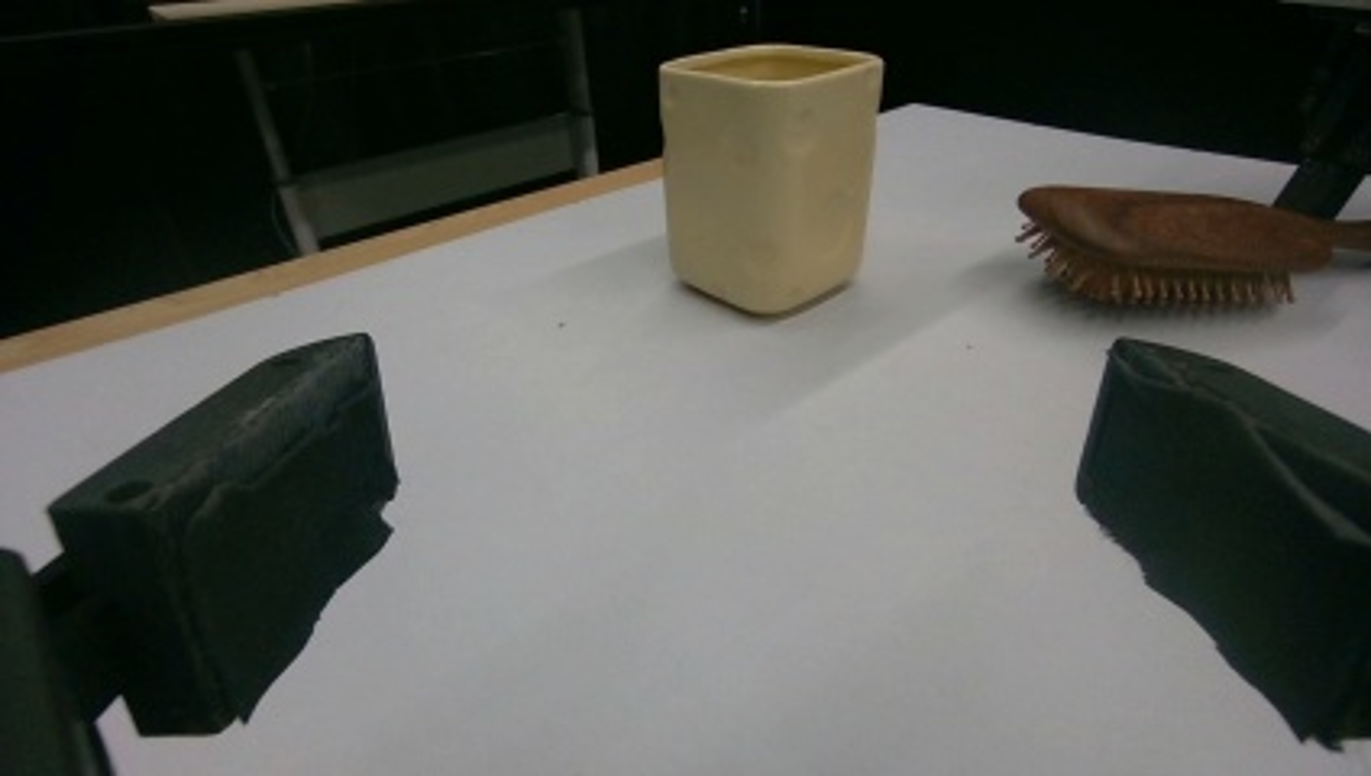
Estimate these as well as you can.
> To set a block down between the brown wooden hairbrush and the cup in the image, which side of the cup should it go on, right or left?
right
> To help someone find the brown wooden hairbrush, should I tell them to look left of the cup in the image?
no
